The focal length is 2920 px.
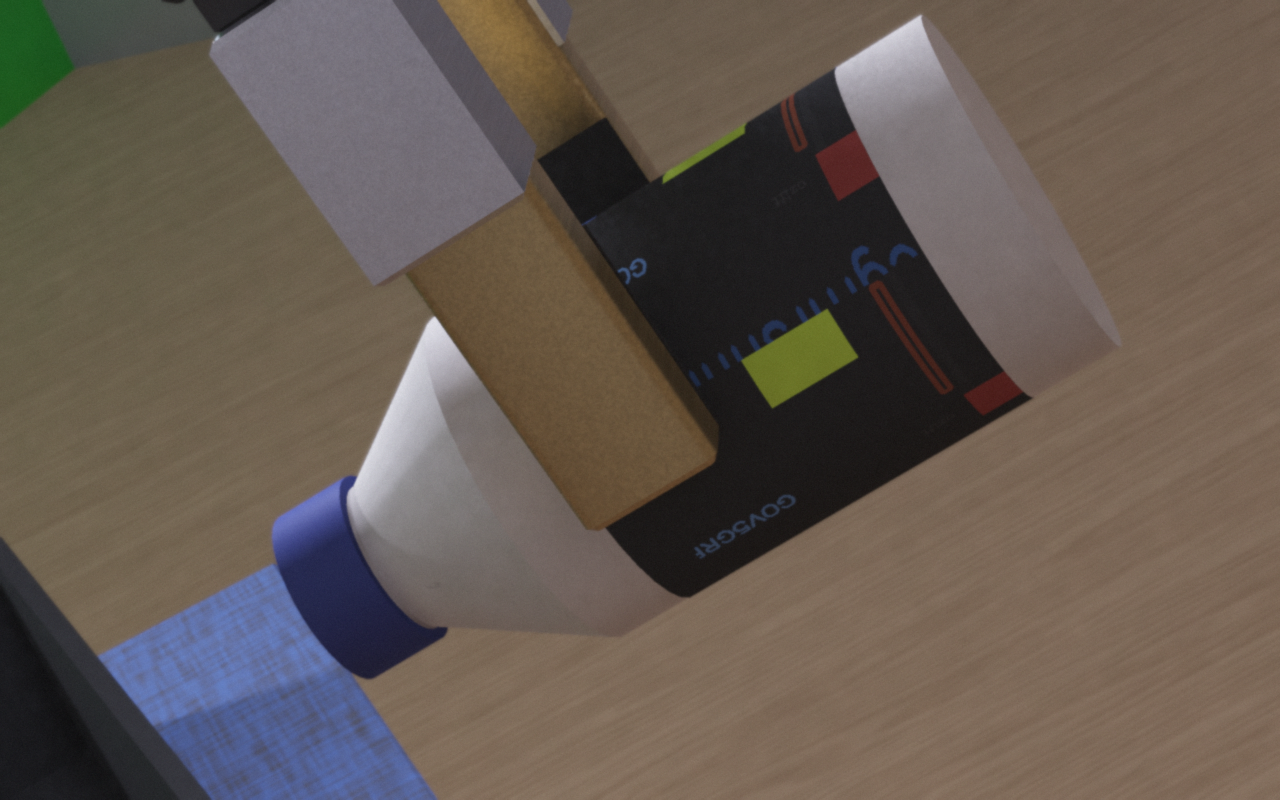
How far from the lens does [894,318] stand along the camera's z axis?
0.418 meters

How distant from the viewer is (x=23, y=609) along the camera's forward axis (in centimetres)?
113.1

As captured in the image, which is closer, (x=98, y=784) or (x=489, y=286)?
(x=489, y=286)

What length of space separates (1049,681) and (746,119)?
1.515m

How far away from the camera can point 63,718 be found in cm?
122.2

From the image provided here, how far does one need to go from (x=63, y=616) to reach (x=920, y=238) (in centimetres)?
70.4

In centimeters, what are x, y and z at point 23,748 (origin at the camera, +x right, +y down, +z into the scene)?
(-25.7, 14.5, 121.8)

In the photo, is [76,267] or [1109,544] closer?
[1109,544]

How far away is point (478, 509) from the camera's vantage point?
0.433m

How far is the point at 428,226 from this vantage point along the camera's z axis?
1.277ft

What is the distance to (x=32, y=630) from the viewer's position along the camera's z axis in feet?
3.775

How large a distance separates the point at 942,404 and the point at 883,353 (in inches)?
0.55

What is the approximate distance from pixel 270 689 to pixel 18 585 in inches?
6.01

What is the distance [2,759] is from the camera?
1215 millimetres

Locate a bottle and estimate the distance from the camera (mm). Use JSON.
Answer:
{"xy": [794, 324], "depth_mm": 420}

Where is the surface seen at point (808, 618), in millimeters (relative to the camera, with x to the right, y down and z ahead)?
(148, 191, 2562)

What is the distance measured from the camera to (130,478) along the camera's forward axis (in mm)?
3439
